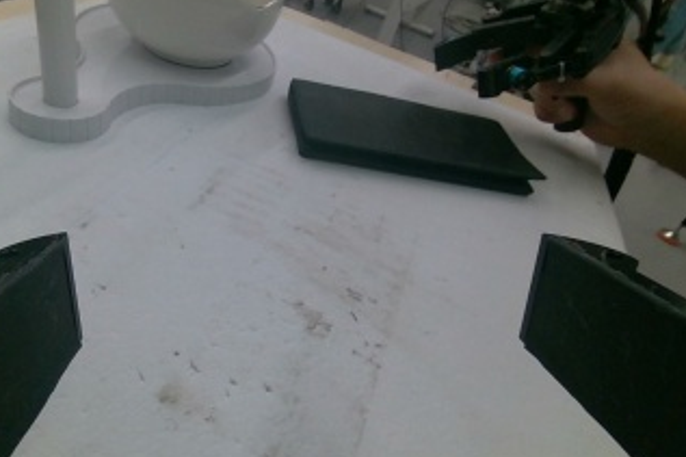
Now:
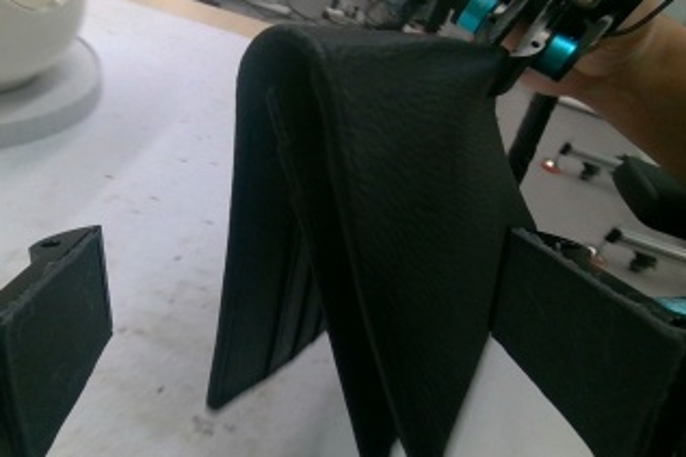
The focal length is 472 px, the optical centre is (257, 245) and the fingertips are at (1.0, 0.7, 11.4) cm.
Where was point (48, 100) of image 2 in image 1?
[240, 78]
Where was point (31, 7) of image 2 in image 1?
[255, 5]
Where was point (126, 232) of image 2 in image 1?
[296, 174]
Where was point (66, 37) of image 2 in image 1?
[262, 35]
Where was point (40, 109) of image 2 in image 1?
[236, 82]
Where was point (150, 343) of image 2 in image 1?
[316, 240]
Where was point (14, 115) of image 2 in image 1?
[218, 83]
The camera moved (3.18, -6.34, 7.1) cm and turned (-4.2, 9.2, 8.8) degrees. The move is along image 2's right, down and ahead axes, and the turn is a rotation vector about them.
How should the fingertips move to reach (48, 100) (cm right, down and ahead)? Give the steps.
Same point in image 1: (240, 78)
Lens distortion: small
Corrected for the turn = (240, 78) rotated by (4.2, -9.2, -8.8) degrees = (132, 44)
Shift in x = 132 - 48 = 84 px
Pixels from centre = 132 - 257 = -125 px
Depth = (focal length * move right - pixels from centre * move ahead) / shift = (472 * 3.18 - (-125) * 7.1) / 84 = (1500.96 - (-887.5)) / 84 = 2388.46 / 84 = 28.4 cm
Right of the camera = (x - centre x) * depth / focal length = (48 - 257) * 28.4 / 472 = -12.6 cm
Down from the camera = (y - centre y) * depth / focal length = (100 - 245) * 28.4 / 472 = -8.7 cm
From the fingertips = (right, down, depth) - fingertips = (-12.6, -8.7, 28.4) - (1.0, 0.7, 11.4) = (-13.6, -9.4, 17.0) cm
Between the fingers? no
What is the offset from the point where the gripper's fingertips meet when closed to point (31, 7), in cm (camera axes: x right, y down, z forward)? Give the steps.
Same point in image 1: (255, 5)
Lens distortion: small
Corrected for the turn = (255, 5) rotated by (4.2, -9.2, -8.8) degrees = (135, -36)
Shift in x = 135 - 31 = 104 px
Pixels from centre = 135 - 257 = -122 px
Depth = (focal length * move right - pixels from centre * move ahead) / shift = (472 * 3.18 - (-122) * 7.1) / 104 = (1500.96 - (-866.2)) / 104 = 2367.16 / 104 = 22.8 cm
Right of the camera ~ -11.1 cm
Down from the camera ~ -11.6 cm
From the fingertips = (right, down, depth) - fingertips = (-11.1, -11.6, 22.8) - (1.0, 0.7, 11.4) = (-12.1, -12.3, 11.4) cm
Between the fingers? no
